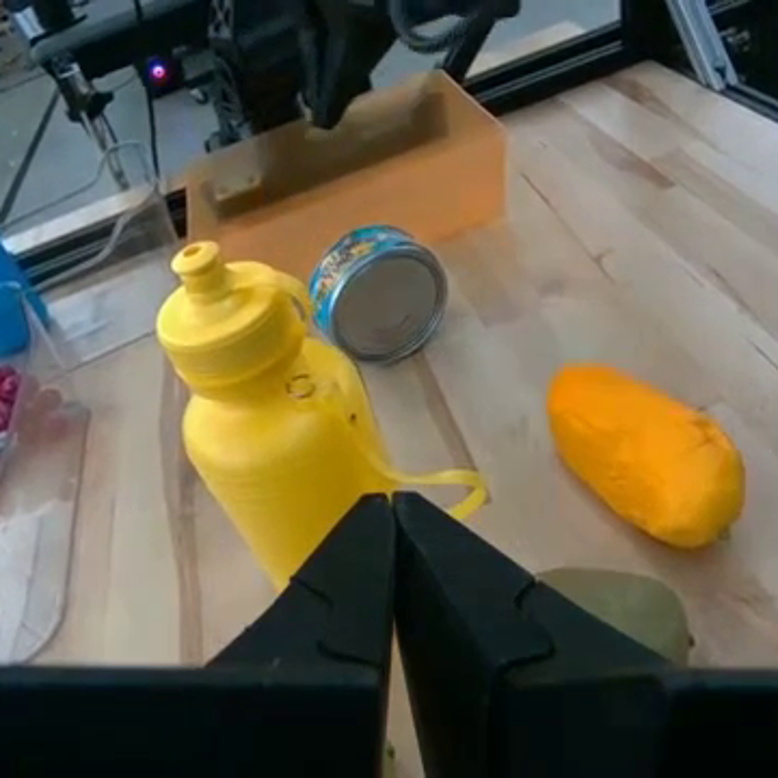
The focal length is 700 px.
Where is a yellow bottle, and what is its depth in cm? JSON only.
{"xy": [258, 422], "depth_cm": 24.6}
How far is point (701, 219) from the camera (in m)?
0.47
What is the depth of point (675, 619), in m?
0.25
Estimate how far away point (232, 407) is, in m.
0.25
